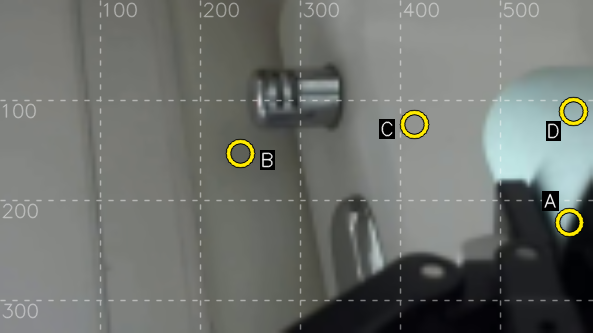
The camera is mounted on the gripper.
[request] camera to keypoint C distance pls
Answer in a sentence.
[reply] It's 0.425 m away.
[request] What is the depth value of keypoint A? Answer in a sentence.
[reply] It's roughly 0.130 m from the lens.
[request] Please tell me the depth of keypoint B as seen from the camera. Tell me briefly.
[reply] Roughly 0.554 m from the viewpoint.
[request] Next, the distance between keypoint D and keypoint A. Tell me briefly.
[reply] About 0.033 m apart.
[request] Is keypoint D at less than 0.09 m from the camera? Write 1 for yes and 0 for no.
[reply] 0
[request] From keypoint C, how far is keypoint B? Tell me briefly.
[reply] Looks like 0.177 m.
